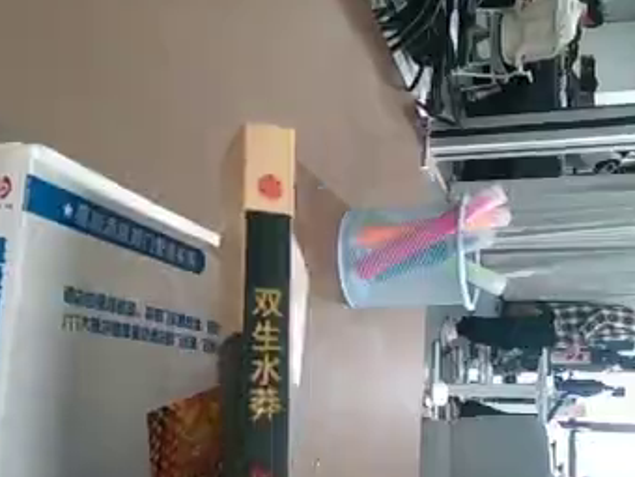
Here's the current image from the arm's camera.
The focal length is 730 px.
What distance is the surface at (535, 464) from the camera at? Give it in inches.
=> I'd say 66.4 in.
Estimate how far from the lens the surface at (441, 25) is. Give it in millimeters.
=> That's 787 mm.
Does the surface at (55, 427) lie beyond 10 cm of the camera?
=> yes
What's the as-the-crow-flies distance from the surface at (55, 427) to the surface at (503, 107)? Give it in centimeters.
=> Around 575.2 cm.
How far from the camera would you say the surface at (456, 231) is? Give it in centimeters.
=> It's 52.7 cm away.
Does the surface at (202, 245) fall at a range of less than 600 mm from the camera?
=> yes
